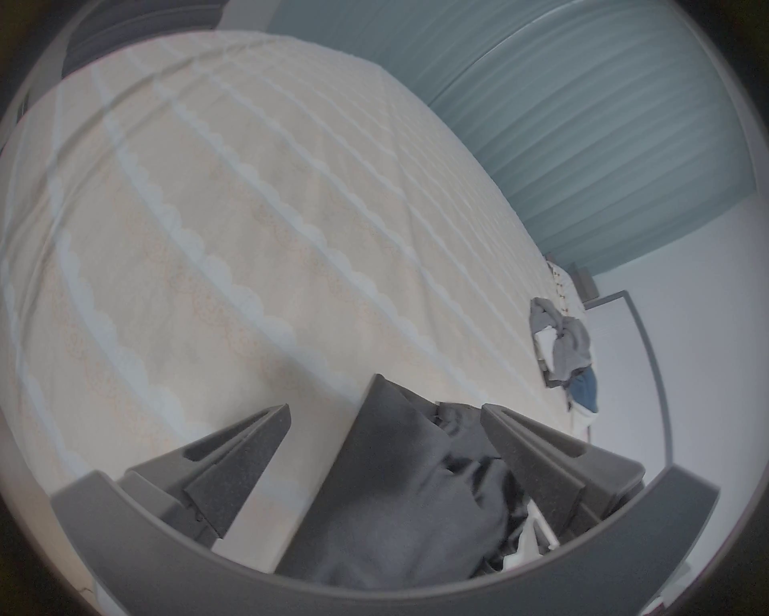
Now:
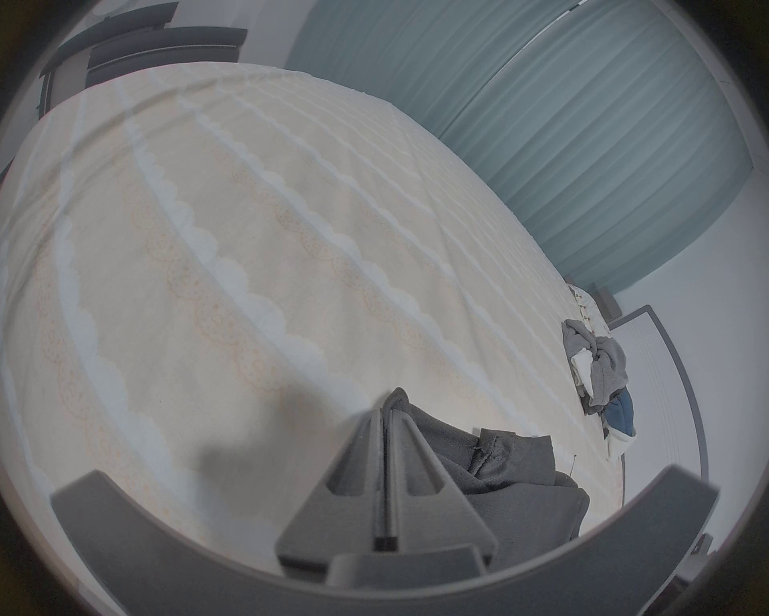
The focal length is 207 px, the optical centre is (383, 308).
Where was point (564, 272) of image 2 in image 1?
[546, 249]
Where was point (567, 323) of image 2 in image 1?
[536, 300]
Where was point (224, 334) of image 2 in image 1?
[216, 319]
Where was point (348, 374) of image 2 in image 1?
[313, 345]
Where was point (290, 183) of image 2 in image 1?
[264, 175]
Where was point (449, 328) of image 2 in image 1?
[404, 306]
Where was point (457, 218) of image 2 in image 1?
[430, 197]
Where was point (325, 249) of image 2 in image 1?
[295, 240]
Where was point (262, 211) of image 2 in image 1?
[239, 207]
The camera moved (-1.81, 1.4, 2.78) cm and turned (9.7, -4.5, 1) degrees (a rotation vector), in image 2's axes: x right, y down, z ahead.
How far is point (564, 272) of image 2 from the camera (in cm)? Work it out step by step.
Match in image 1: (546, 249)
Lens distortion: too large to triangulate
Depth ≈ 123.0 cm
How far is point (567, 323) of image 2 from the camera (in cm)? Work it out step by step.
Match in image 1: (536, 300)
Lens distortion: too large to triangulate
Depth ≈ 41.0 cm
